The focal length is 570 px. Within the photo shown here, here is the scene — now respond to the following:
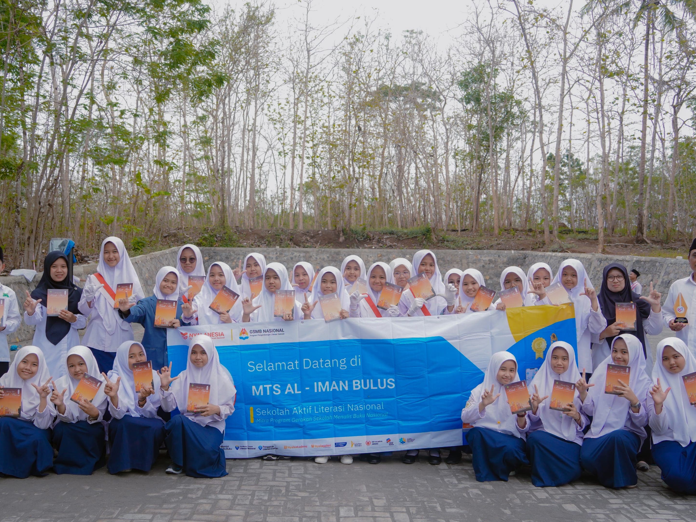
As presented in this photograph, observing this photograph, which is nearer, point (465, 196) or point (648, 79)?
point (648, 79)

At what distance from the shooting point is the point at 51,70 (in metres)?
12.5

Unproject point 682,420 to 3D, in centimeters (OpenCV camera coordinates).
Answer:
(222, 106, 394)

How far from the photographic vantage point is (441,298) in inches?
231

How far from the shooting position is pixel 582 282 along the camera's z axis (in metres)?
5.16

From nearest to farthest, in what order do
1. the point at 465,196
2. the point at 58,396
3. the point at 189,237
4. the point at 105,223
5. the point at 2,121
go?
the point at 58,396, the point at 2,121, the point at 105,223, the point at 189,237, the point at 465,196

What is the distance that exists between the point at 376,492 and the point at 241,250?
1428cm

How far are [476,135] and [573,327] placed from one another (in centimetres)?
1858

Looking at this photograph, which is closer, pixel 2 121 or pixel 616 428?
pixel 616 428

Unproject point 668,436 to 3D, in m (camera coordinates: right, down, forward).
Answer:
(2.17, 1.19, 4.00)

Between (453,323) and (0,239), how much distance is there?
11.4 meters

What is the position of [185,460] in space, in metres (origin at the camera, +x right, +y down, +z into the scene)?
(-1.18, 1.44, 4.06)

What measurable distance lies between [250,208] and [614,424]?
64.1 ft

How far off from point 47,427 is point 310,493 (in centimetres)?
199

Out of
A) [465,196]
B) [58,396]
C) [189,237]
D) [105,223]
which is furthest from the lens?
[465,196]

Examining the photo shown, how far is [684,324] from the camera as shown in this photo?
14.9ft

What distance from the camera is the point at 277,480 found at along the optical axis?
3.96 m

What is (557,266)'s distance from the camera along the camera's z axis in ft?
51.3

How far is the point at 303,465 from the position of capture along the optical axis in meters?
4.30

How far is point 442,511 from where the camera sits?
11.5 feet

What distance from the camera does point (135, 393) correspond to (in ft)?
13.7

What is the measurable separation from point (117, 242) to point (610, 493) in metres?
4.36

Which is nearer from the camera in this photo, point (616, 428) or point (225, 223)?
point (616, 428)
